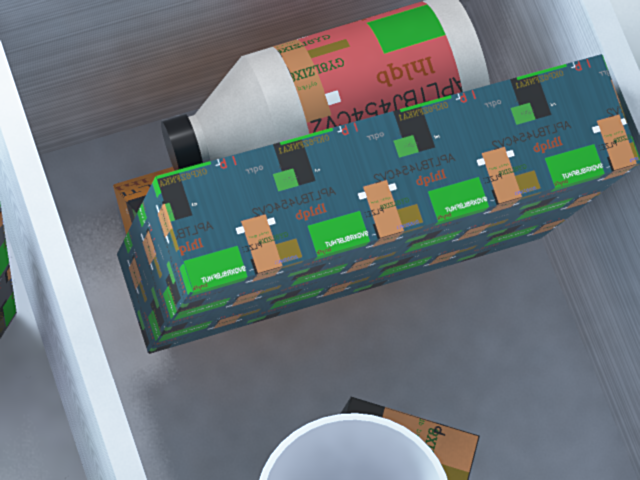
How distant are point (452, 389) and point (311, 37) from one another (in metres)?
0.225

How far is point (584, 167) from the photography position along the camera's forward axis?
1038 millimetres

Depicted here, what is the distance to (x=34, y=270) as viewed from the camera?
3.655 ft

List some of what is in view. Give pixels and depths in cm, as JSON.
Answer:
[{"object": "bottle", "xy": [333, 81], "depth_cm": 112.5}]

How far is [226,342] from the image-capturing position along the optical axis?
1.241 metres

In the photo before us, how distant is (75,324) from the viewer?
3.318 feet

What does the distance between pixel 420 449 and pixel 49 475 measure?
0.292 metres

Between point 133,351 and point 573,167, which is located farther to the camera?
point 133,351

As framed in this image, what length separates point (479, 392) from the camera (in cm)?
124.3

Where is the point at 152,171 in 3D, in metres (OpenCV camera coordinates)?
(-0.095, -0.039, 1.271)

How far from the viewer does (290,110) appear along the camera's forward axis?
44.10 inches

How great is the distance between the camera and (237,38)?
3.968ft

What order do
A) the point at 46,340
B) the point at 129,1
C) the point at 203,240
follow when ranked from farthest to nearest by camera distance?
the point at 46,340, the point at 129,1, the point at 203,240

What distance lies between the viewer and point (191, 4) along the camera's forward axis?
3.764 ft

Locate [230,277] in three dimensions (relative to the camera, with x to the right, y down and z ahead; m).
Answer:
(-0.040, 0.017, 0.994)

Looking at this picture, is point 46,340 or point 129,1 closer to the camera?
point 129,1

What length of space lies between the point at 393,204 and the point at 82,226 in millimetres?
293

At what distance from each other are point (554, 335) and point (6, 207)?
1.036 ft
